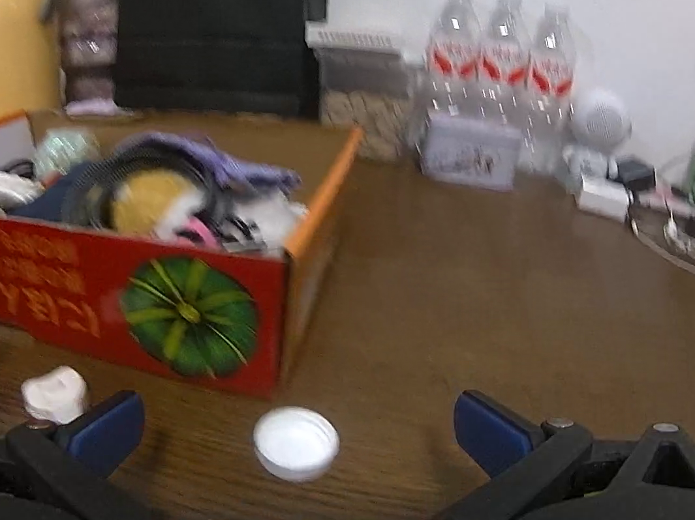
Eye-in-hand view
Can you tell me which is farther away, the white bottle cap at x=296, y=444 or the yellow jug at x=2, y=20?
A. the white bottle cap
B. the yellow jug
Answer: B. the yellow jug
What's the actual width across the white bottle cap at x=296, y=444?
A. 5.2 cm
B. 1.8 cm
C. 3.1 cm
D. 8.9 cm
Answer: C. 3.1 cm
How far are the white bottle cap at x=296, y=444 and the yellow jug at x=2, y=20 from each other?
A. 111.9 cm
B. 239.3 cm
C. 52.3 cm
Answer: C. 52.3 cm
